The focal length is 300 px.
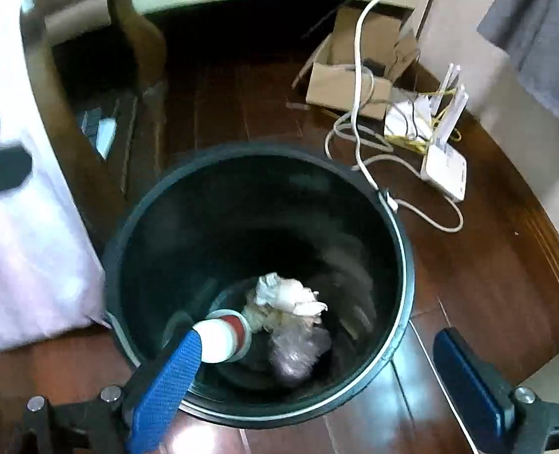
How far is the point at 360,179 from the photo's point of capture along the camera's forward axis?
26.5 cm

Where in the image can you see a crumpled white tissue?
(287, 293)

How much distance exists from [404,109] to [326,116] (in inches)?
7.87

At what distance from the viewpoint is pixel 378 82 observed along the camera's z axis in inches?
24.86

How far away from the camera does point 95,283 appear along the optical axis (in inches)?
11.89

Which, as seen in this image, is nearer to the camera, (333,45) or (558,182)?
(558,182)

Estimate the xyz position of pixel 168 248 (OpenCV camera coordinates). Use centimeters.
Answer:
(-11.4, 2.0, 29.7)

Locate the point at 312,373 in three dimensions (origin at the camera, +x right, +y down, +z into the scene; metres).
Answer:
(0.040, 0.190, 0.359)

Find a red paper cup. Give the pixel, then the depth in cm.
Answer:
(227, 335), 30.6 cm

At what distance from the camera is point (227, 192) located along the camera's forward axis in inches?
12.32

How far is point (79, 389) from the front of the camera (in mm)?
359

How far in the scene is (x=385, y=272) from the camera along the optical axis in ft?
0.798

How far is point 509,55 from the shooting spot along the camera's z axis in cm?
36.3

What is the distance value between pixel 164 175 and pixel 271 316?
0.800 feet

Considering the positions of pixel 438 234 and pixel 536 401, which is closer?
pixel 536 401

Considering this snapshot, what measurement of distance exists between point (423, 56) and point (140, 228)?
939mm

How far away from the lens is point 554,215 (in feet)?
1.479

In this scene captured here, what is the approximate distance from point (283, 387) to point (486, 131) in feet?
2.433

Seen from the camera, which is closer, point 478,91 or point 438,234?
point 438,234
